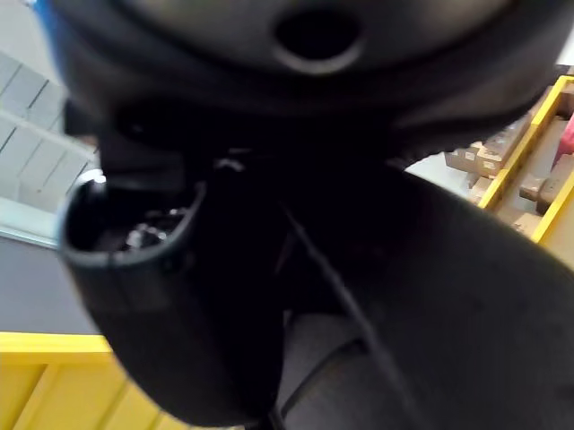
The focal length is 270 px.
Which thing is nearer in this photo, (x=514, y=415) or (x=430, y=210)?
(x=514, y=415)

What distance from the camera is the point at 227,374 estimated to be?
0.200ft

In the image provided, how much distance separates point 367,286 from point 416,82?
0.037 metres

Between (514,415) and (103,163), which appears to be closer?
(514,415)

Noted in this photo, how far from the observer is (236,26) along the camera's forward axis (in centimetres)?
4.5

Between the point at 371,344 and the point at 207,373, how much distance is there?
0.127ft

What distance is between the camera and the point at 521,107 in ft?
0.207

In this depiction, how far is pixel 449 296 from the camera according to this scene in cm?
4.5

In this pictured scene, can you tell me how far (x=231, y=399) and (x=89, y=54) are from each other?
0.078 metres

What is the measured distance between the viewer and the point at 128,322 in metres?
0.055

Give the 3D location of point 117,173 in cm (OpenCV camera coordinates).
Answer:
(-3.6, -0.9, 5.6)

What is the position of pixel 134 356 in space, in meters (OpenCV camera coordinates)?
(-0.035, 0.031, 0.060)

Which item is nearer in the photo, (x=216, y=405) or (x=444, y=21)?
(x=444, y=21)

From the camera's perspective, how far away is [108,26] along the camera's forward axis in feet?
0.141

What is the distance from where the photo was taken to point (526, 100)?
61 mm

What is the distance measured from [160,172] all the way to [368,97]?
0.044 metres

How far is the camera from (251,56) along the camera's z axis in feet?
0.157

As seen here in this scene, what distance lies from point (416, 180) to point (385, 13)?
3.4cm

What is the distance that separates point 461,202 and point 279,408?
65 mm

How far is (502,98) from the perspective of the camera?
5.6 centimetres

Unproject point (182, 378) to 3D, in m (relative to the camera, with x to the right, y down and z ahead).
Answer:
(-0.025, 0.037, 0.062)
